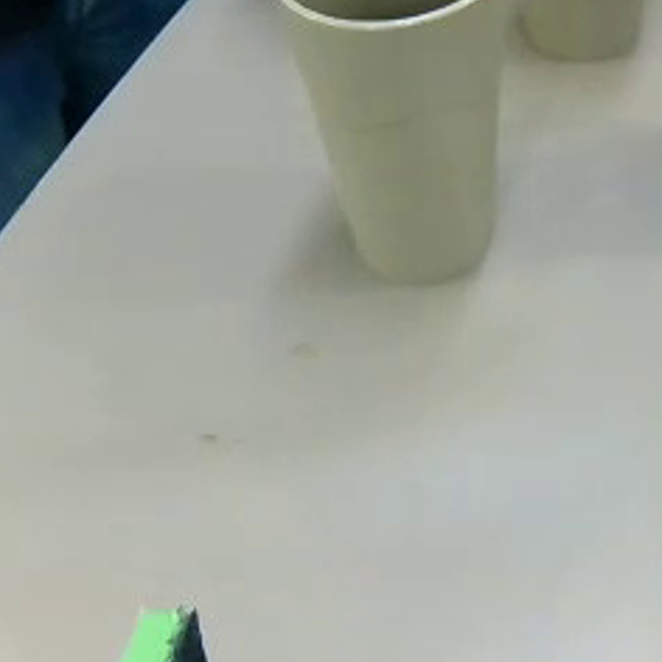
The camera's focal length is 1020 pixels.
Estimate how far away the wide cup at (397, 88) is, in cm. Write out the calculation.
Actual size ≈ 7.4 cm
Edges: (316, 113), (504, 57)
Size in pixels = √((504 − 316)² + (113 − 57)²) = 196 px
Distance from the camera = focal length × actual size / size in pixels = 1020 × 7.4 / 196 = 38.5 cm
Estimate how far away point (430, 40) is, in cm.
34.0
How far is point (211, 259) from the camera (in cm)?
49.2
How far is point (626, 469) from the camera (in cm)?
40.1
